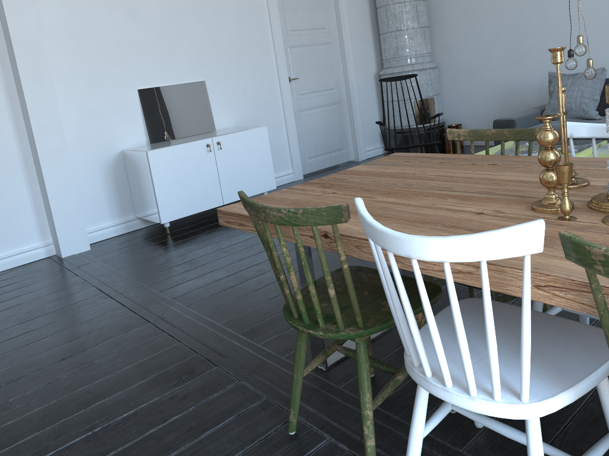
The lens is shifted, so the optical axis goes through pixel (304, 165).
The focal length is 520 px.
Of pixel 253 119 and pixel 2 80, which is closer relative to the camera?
pixel 2 80

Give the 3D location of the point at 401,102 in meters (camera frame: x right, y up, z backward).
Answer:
(1.17, 0.77, -6.35)

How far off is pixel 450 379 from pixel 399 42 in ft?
18.2

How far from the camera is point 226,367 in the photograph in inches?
86.0

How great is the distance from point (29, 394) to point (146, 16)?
344 centimetres

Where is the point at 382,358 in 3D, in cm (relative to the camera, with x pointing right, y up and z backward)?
(31, -77, -209)

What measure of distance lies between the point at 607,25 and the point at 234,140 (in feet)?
12.3

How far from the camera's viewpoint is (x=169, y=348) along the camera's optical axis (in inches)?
95.7

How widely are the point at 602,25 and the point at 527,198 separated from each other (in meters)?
4.50

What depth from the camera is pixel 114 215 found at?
15.2ft

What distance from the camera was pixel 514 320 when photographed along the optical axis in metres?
1.37

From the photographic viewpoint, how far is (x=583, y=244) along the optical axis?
0.84 metres

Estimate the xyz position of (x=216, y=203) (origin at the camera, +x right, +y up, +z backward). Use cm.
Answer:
(-78, -34, -463)

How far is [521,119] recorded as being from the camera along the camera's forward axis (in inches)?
191

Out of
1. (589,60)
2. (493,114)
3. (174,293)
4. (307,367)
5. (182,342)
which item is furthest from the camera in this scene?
(493,114)

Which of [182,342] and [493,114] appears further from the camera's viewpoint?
[493,114]

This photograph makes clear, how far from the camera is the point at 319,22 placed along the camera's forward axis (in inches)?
241

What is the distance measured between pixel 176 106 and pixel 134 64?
53 cm

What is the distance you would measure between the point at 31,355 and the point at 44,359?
12 cm

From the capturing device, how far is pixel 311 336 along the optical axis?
2084mm

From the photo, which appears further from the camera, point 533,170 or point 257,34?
point 257,34

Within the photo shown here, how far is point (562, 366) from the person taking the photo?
1148 millimetres

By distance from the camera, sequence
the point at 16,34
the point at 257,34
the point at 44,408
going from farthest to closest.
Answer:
the point at 257,34, the point at 16,34, the point at 44,408
